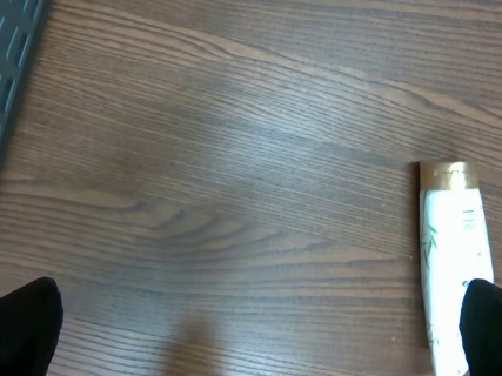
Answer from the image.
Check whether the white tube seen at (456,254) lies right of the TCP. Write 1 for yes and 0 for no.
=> 1
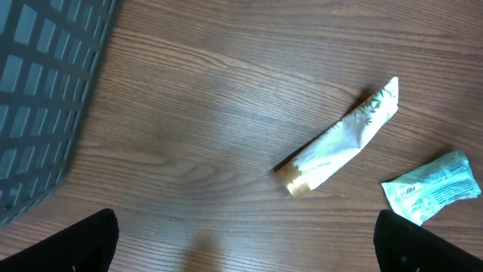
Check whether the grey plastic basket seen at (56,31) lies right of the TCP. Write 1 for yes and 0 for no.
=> 0
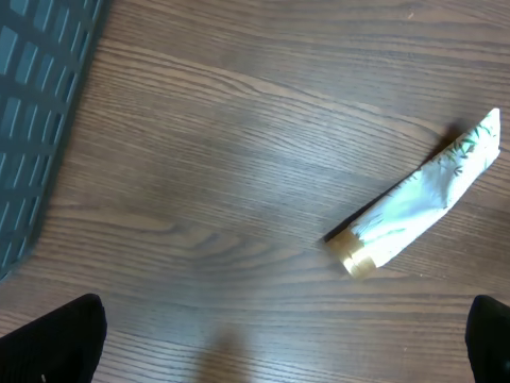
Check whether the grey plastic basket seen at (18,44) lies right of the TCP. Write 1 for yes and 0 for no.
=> 0
